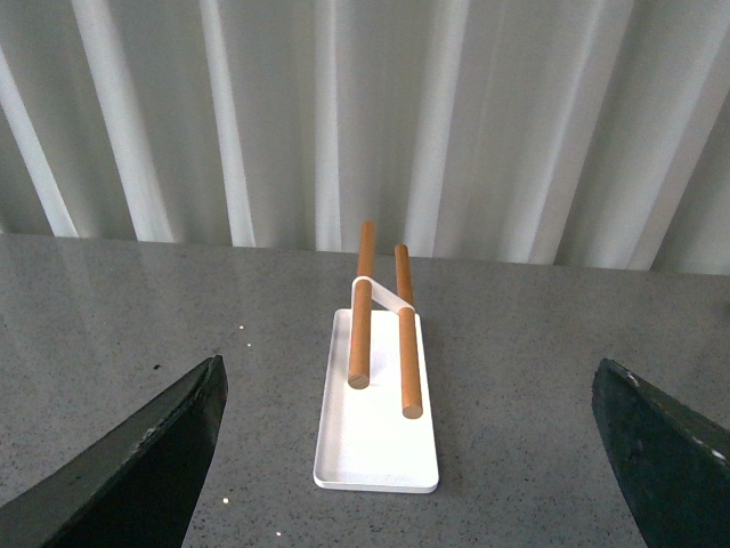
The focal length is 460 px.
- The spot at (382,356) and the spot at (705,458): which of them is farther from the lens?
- the spot at (382,356)
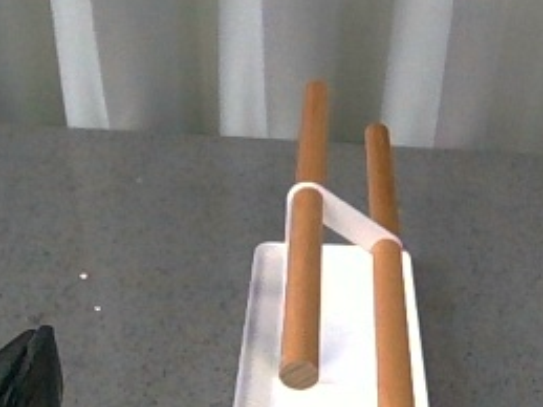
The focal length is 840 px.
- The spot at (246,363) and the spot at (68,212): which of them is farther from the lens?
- the spot at (68,212)
